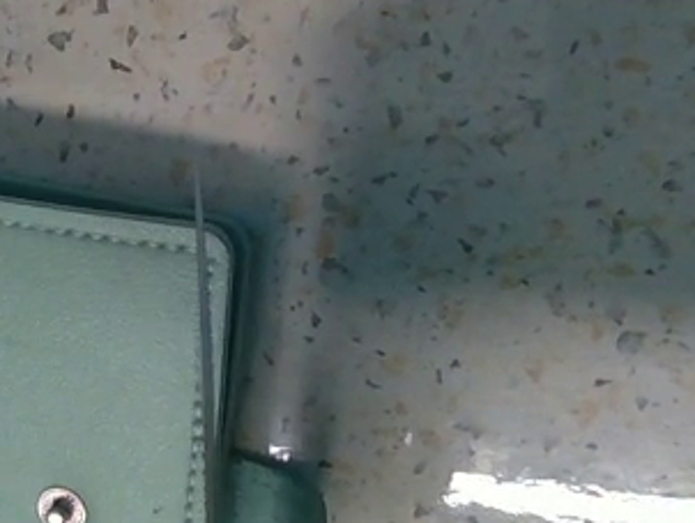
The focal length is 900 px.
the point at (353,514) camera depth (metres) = 0.148
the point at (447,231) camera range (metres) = 0.133
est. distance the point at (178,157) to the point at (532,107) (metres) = 0.054
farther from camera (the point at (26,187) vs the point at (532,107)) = point at (26,187)
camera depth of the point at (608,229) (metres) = 0.127
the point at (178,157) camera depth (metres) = 0.142
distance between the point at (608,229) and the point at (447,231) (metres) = 0.021
